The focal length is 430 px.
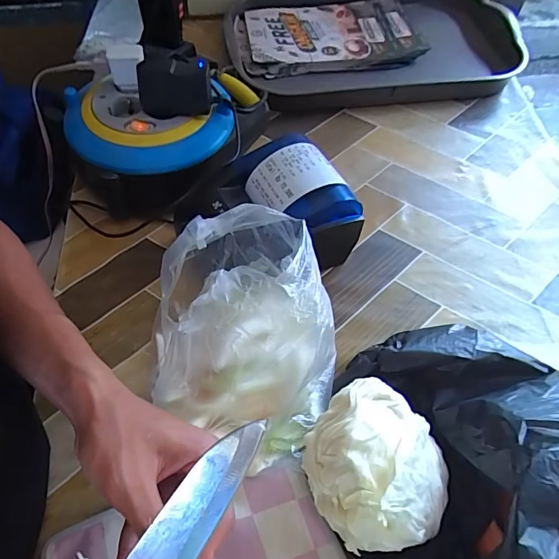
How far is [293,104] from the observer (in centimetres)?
59.5

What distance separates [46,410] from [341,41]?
658 millimetres

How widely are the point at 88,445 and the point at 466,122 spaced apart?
25.36 inches

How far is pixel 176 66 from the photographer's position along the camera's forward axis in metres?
0.434

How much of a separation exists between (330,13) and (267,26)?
11.0cm

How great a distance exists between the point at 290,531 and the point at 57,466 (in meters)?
0.192

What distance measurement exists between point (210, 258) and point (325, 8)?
0.570 meters

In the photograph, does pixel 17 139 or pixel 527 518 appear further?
pixel 17 139

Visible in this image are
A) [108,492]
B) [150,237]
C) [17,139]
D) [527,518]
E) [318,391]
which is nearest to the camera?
[108,492]

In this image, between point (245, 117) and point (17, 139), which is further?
point (17, 139)

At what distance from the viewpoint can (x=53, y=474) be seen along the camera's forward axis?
30.7cm

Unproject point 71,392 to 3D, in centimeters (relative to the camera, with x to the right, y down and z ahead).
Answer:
(-12.9, 7.0, 24.2)

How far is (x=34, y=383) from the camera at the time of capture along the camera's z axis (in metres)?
0.272

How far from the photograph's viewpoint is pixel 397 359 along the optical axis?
365 mm

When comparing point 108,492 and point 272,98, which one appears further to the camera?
point 272,98

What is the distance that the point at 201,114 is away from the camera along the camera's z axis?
0.454 metres

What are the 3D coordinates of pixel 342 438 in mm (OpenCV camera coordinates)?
(40, 104, 273)

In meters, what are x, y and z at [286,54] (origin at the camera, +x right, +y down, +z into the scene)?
(0.004, -0.311, 0.661)

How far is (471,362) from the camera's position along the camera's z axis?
0.358 meters

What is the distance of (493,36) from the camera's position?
832mm

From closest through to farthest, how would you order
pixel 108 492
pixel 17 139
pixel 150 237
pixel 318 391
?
pixel 108 492 → pixel 318 391 → pixel 150 237 → pixel 17 139

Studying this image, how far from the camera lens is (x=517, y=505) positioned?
0.249m

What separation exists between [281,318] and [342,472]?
10.8cm
